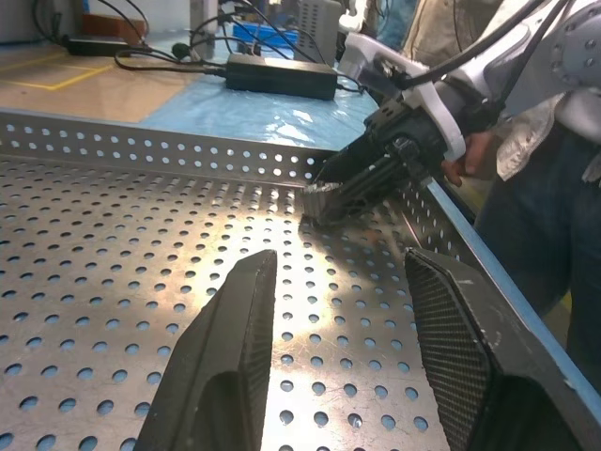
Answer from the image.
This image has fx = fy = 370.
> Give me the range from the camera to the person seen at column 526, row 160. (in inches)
25
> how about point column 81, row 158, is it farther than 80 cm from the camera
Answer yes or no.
No.
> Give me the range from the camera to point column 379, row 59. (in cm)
26
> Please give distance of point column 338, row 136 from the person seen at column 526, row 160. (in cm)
36
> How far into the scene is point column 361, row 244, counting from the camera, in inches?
11
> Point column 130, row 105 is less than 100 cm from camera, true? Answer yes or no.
Yes.
